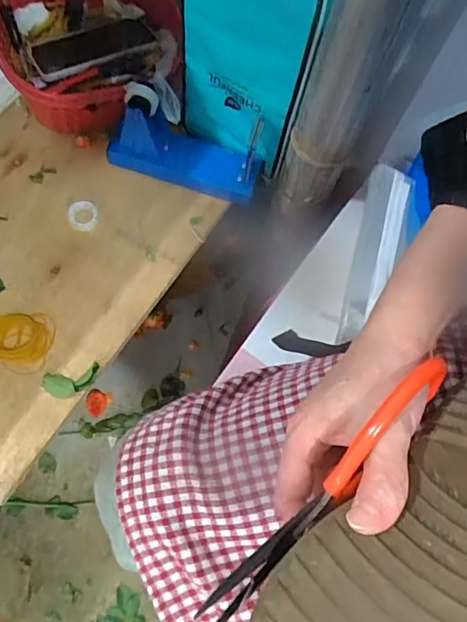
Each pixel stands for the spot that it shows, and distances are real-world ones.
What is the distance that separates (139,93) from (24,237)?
24.0 cm

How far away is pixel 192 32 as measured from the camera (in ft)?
1.79

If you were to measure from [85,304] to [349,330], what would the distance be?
320mm

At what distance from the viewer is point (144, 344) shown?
0.93 metres

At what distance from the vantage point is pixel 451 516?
24.3 centimetres

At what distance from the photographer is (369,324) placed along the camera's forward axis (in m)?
0.29

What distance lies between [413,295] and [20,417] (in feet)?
1.53

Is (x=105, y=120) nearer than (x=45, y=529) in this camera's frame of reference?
Yes

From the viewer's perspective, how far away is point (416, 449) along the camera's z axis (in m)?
0.27

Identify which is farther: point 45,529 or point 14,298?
point 45,529

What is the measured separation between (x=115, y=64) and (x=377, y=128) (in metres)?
0.34

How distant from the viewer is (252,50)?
20.57 inches

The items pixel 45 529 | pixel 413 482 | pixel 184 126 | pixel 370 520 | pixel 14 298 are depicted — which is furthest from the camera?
pixel 45 529

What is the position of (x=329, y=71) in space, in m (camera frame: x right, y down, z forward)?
(0.093, -0.233, 0.486)

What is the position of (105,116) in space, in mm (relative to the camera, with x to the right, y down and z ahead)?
(-167, -253, 641)

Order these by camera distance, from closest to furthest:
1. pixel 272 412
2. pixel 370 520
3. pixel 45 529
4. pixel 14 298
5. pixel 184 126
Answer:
pixel 370 520, pixel 272 412, pixel 14 298, pixel 184 126, pixel 45 529

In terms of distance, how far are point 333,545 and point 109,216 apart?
1.709 ft

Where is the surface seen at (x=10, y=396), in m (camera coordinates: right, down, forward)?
(-0.259, 0.099, 0.573)

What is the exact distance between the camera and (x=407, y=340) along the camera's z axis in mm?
274

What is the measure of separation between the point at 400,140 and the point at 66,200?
0.44m

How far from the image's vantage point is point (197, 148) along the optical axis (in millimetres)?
671

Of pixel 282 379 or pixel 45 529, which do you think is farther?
pixel 45 529

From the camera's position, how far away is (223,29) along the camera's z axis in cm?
51.4
